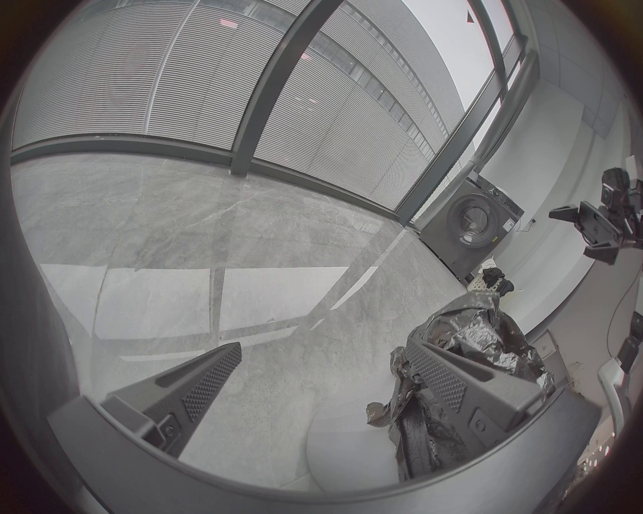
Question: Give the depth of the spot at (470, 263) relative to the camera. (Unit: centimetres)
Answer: Approximately 120.9 centimetres.

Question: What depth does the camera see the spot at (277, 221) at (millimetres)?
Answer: Approximately 511 millimetres.

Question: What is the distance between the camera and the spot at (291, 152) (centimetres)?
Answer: Approximately 78.8 centimetres.

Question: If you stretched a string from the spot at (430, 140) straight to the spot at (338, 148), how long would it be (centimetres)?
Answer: Approximately 87.5 centimetres.

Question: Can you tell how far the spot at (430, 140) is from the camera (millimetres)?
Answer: Approximately 1088 millimetres.

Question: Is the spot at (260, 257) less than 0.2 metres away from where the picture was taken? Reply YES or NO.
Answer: NO.

